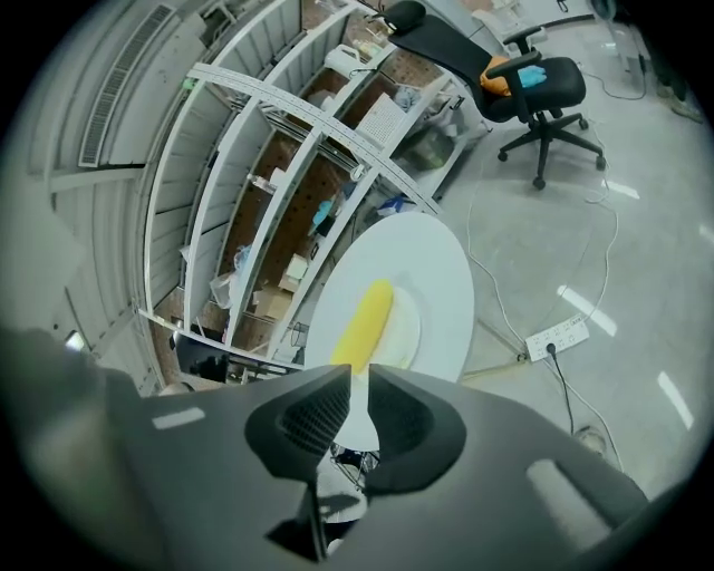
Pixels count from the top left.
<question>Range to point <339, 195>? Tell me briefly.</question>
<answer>Close to 45.0in.</answer>
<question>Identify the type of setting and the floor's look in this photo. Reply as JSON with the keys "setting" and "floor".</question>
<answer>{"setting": "indoor workspace or storage room", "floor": "smooth, shiny grey"}</answer>
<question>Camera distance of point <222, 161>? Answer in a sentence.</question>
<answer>It's 25.5in away.</answer>
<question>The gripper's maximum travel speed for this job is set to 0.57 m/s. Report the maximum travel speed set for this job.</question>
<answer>The maximum travel speed is set to 0.57 m/s.</answer>
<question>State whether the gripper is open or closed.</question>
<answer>Nearly closed, around a pale handle</answer>
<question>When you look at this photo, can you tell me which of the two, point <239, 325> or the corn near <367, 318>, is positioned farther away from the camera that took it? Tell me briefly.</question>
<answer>Point <239, 325>, by depth.</answer>
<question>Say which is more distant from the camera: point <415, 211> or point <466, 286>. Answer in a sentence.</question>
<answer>Point <415, 211> is farther.</answer>
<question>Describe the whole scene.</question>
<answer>A dark gripper holds a pale handle in front of a yellow, elongated object over a round white surface. Behind it are white metal shelves filled with assorted items, and a black office chair on wheels stands on a shiny grey floor. A white power strip with cables lies on the floor to the right.</answer>
